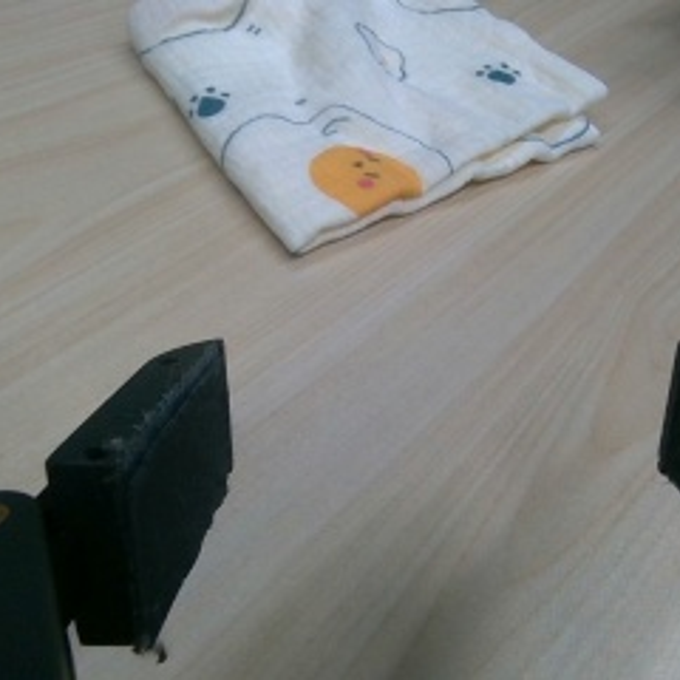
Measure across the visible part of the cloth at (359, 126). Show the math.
Real span ≈ 15.3 cm
Endpoints: (191, 126), (593, 126)
Span in the image = 593 − 191 = 402 px
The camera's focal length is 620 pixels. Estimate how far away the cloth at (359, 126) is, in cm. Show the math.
Distance = focal length × real span ÷ span in the image = 620 × 15.3 ÷ 402 = 23.6 cm
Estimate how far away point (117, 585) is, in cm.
6.6
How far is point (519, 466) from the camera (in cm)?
15.2
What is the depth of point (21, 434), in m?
0.141
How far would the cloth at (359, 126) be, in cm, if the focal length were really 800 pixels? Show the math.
Distance = focal length × real span ÷ span in the image = 800 × 15.3 ÷ 402 = 30.4 cm
